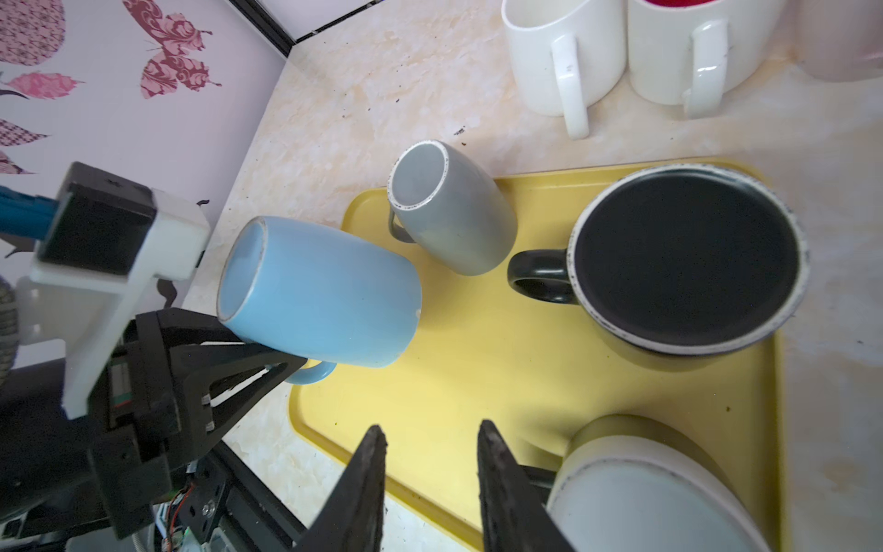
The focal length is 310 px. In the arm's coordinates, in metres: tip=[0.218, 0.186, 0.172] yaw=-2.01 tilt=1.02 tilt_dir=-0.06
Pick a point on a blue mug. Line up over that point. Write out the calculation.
Blue mug: pixel (320, 296)
Where the gripper would land: (550, 433)
Offset right in the image ≈ -0.075 m
Offset up in the image ≈ 0.062 m
Image right, in the arm's axes = (cos(yaw), sin(yaw)) = (cos(-2.01), sin(-2.01)) = (-0.425, -0.905)
Image up, in the arm's axes = (-sin(yaw), cos(yaw)) = (0.905, -0.425)
Move = offset right × image right + offset up × image up = -0.075 × (-0.425, -0.905) + 0.062 × (0.905, -0.425) = (0.088, 0.042) m
Goal = tip + move = (0.218, 0.186) + (0.088, 0.042) = (0.306, 0.228) m
Distance to move = √(0.088² + 0.042²) = 0.098 m
Lined up to begin with (within 0.02 m)? 0.098 ≥ 0.02, so no
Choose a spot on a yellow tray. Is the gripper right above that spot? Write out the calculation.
Yellow tray: pixel (510, 359)
Where the gripper would land: (550, 433)
Offset right in the image ≈ -0.022 m
Offset up in the image ≈ 0.050 m
Image right, in the arm's axes = (cos(yaw), sin(yaw)) = (cos(-2.01), sin(-2.01)) = (-0.425, -0.905)
Image up, in the arm's axes = (-sin(yaw), cos(yaw)) = (0.905, -0.425)
Move = offset right × image right + offset up × image up = -0.022 × (-0.425, -0.905) + 0.050 × (0.905, -0.425) = (0.055, -0.001) m
Goal = tip + move = (0.218, 0.186) + (0.055, -0.001) = (0.273, 0.185) m
Distance to move = √(0.055² + (-0.001)²) = 0.055 m
Lined up (within 0.02 m)? 0.055 ≥ 0.02, so no
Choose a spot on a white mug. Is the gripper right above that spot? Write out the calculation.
White mug: pixel (697, 43)
Where the gripper would land: (550, 433)
Offset right in the image ≈ 0.132 m
Offset up in the image ≈ 0.197 m
Image right, in the arm's axes = (cos(yaw), sin(yaw)) = (cos(-2.01), sin(-2.01)) = (-0.425, -0.905)
Image up, in the arm's axes = (-sin(yaw), cos(yaw)) = (0.905, -0.425)
Move = offset right × image right + offset up × image up = 0.132 × (-0.425, -0.905) + 0.197 × (0.905, -0.425) = (0.122, -0.203) m
Goal = tip + move = (0.218, 0.186) + (0.122, -0.203) = (0.340, -0.017) m
Distance to move = √(0.122² + (-0.203)²) = 0.237 m
Lined up (within 0.02 m)? 0.237 ≥ 0.02, so no
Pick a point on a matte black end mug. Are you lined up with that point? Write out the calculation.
Matte black end mug: pixel (682, 263)
Where the gripper would land: (550, 433)
Offset right in the image ≈ 0.084 m
Offset up in the image ≈ 0.063 m
Image right, in the arm's axes = (cos(yaw), sin(yaw)) = (cos(-2.01), sin(-2.01)) = (-0.425, -0.905)
Image up, in the arm's axes = (-sin(yaw), cos(yaw)) = (0.905, -0.425)
Move = offset right × image right + offset up × image up = 0.084 × (-0.425, -0.905) + 0.063 × (0.905, -0.425) = (0.021, -0.103) m
Goal = tip + move = (0.218, 0.186) + (0.021, -0.103) = (0.239, 0.083) m
Distance to move = √(0.021² + (-0.103)²) = 0.105 m
Lined up (within 0.02 m)? 0.105 ≥ 0.02, so no
